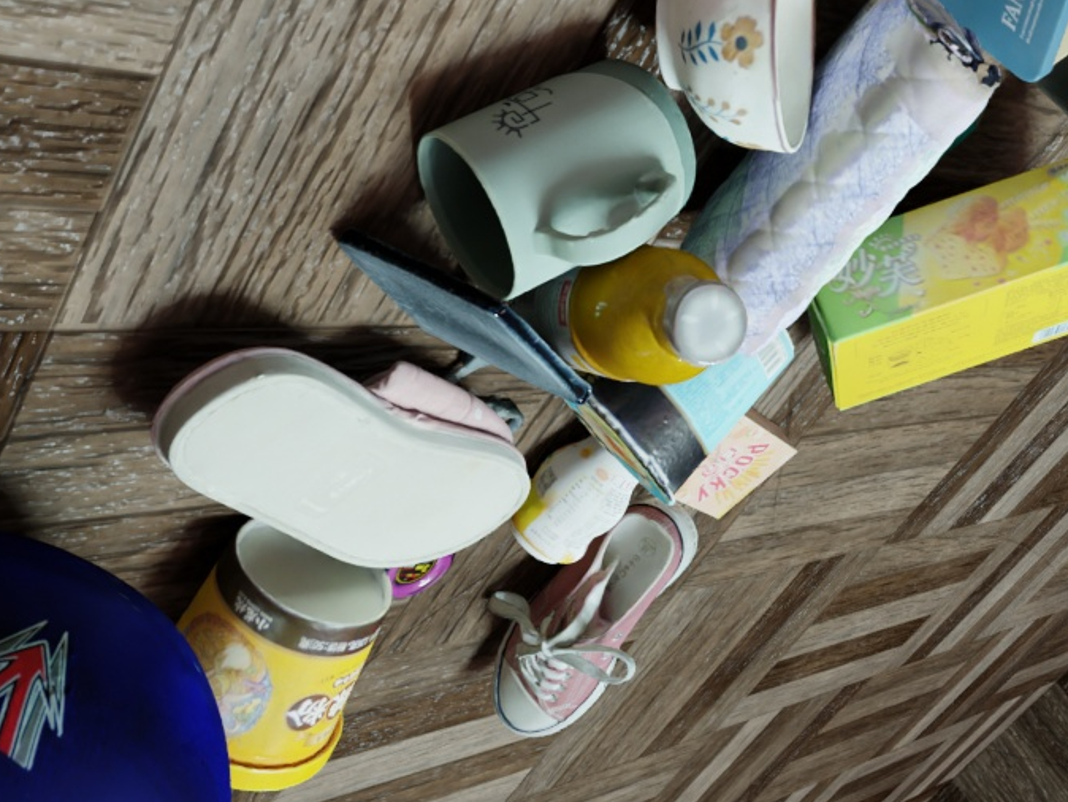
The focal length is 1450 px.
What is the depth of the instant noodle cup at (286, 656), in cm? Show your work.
Edges: (329, 555), (236, 790)
Real size parallel to the image plane: about 14.1 cm
Size in pixels = sqrt((329 - 236)^2 + (790 - 555)^2) = 253 px
Distance from the camera = focal length * real size / size in pixels = 1450 * 14.1 / 253 = 80.8 cm
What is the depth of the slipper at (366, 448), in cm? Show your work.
Edges: (170, 395), (497, 529)
Real size parallel to the image plane: about 18.4 cm
Size in pixels = sqrt((497 - 170)^2 + (529 - 395)^2) = 353 px
Distance from the camera = focal length * real size / size in pixels = 1450 * 18.4 / 353 = 75.6 cm
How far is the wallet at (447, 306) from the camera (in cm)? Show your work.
Edges: (350, 258), (588, 383)
Real size parallel to the image plane: about 13.0 cm
Size in pixels = sqrt((588 - 350)^2 + (383 - 258)^2) = 269 px
Distance from the camera = focal length * real size / size in pixels = 1450 * 13.0 / 269 = 70.1 cm
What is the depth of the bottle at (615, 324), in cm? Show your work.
Edges: (555, 352), (734, 291)
Real size parallel to the image plane: about 9.2 cm
Size in pixels = sqrt((734 - 555)^2 + (352 - 291)^2) = 189 px
Distance from the camera = focal length * real size / size in pixels = 1450 * 9.2 / 189 = 70.6 cm
